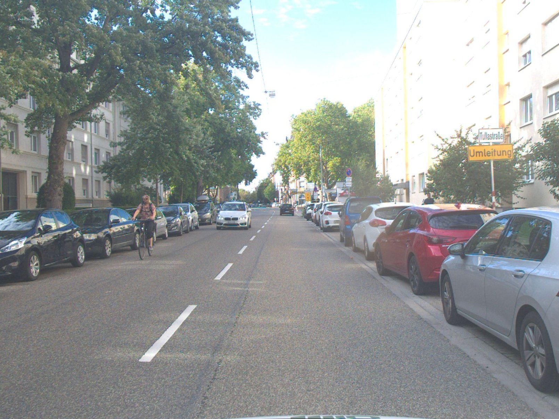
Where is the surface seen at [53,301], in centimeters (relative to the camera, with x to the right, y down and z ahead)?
(-359, 139, 918)

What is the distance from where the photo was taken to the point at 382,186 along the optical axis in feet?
176

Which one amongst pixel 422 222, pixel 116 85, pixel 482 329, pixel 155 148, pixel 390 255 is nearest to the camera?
pixel 482 329

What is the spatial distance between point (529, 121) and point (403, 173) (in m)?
24.8

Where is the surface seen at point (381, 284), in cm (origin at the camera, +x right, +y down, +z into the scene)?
(197, 137, 1081)

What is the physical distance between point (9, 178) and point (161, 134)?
1095cm

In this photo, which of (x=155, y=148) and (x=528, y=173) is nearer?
(x=528, y=173)

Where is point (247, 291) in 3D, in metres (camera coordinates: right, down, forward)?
(-0.56, 1.39, 10.06)

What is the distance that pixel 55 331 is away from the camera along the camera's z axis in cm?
697

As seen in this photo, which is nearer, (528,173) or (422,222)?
(422,222)

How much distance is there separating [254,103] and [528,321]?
66048 mm

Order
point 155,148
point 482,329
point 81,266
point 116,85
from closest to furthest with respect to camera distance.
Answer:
point 482,329, point 81,266, point 116,85, point 155,148

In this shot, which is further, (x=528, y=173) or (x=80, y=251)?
(x=528, y=173)

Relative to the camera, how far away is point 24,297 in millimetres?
9839

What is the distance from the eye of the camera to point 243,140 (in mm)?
65696

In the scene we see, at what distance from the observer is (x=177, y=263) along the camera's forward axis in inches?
573

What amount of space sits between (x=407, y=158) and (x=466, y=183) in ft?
86.6

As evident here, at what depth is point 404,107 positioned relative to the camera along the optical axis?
5101 centimetres

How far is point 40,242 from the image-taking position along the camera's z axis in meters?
12.2

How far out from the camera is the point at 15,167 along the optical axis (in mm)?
39466

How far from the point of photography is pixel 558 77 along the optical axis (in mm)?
23617

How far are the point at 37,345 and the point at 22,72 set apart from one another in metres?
14.2

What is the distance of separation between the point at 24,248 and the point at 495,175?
20.2m
